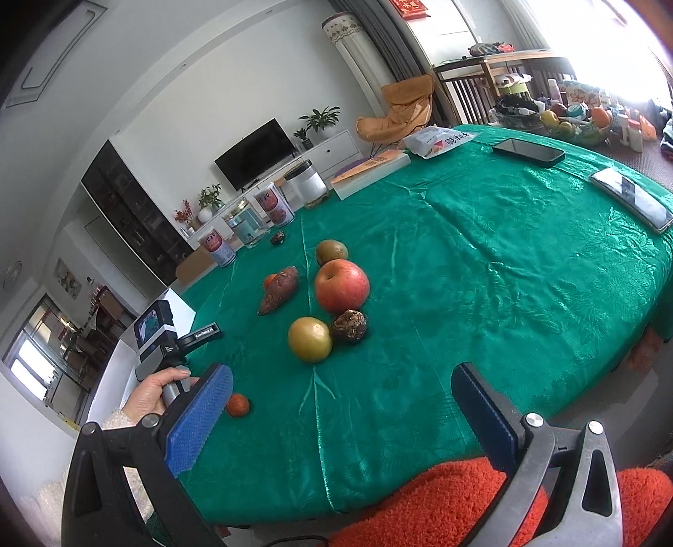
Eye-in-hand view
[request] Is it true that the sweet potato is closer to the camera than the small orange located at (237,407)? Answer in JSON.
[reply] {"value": "no"}
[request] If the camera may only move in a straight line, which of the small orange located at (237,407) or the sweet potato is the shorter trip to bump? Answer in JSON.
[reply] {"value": "the small orange"}
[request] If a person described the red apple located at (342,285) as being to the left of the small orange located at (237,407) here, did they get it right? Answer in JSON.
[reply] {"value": "no"}
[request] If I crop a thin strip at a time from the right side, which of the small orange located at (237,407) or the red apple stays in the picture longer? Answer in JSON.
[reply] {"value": "the small orange"}
